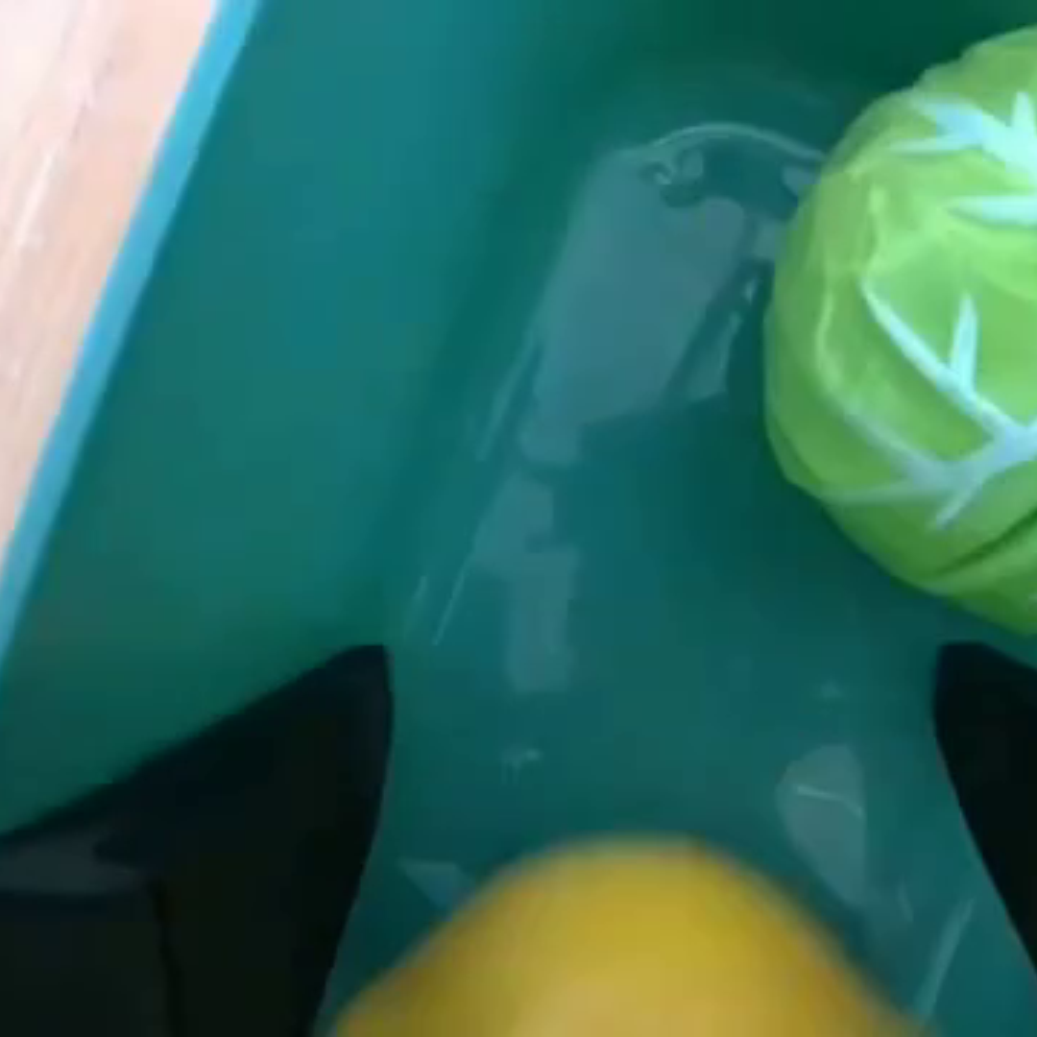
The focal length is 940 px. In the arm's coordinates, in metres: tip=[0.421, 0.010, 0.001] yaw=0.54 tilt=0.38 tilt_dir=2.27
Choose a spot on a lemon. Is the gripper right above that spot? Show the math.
Lemon: pixel (609, 937)
Where the gripper would land: (661, 675)
Gap right in the image ~ -0.005 m
Gap up in the image ~ -0.018 m
Image right, in the arm's axes = (cos(yaw), sin(yaw)) = (cos(0.54), sin(0.54)) = (0.858, 0.514)
Image up, in the arm's axes = (-sin(yaw), cos(yaw)) = (-0.514, 0.858)
Move = gap right * image right + gap up * image up = -0.005 * (0.858, 0.514) + (-0.018) * (-0.514, 0.858) = (0.005, -0.018) m
Target = tip + move = (0.421, 0.010) + (0.005, -0.018) = (0.426, -0.008) m
Distance to move = sqrt(0.005**2 + (-0.018)**2) = 0.019 m
Lined up (within 0.02 m)? 0.019 < 0.02, so yes
